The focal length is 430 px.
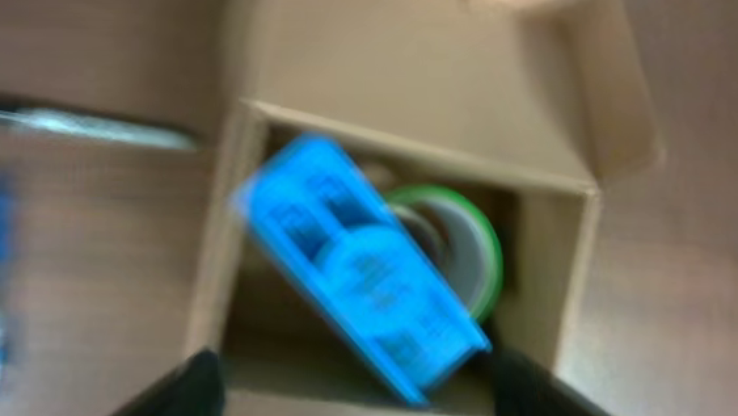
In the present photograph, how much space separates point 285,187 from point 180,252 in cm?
12.4

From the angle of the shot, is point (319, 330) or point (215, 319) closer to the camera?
point (215, 319)

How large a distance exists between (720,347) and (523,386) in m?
0.442

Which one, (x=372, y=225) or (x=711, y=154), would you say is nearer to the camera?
(x=372, y=225)

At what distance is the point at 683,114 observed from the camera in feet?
1.202

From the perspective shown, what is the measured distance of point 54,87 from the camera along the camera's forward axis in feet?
0.852

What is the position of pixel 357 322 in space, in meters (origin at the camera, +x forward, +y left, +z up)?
(0.206, 0.006, -0.055)

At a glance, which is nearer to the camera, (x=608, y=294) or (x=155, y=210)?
(x=155, y=210)

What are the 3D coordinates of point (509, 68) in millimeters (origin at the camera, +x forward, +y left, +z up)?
(253, -83, 82)

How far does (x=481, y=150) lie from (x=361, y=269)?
0.284 feet

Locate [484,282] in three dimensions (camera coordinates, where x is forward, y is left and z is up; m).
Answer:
(0.248, -0.067, -0.044)

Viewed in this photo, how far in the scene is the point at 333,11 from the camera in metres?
0.228

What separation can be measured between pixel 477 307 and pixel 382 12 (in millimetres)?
177

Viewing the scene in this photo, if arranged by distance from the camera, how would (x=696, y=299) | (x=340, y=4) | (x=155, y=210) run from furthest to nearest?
1. (x=696, y=299)
2. (x=155, y=210)
3. (x=340, y=4)

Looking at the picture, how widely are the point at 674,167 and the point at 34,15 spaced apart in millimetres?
486

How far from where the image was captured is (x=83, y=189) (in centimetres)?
26.6

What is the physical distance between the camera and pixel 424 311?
0.219 m

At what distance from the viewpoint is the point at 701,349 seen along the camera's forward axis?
38.5 centimetres

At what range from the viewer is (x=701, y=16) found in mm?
365

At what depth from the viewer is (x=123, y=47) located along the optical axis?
26.7cm

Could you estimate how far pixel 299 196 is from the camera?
200mm

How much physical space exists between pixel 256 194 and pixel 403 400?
0.131 metres

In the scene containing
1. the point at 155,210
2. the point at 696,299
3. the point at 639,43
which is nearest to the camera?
the point at 155,210
